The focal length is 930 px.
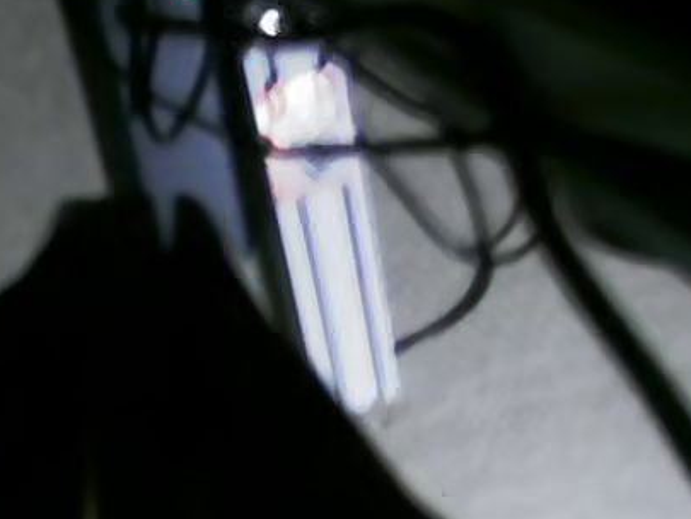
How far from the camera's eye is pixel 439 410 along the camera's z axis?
74.6 centimetres

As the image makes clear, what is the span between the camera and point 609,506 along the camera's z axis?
2.709 ft

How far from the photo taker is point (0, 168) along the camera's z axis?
1.942 ft

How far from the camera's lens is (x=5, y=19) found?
56.1cm

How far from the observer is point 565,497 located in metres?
0.81
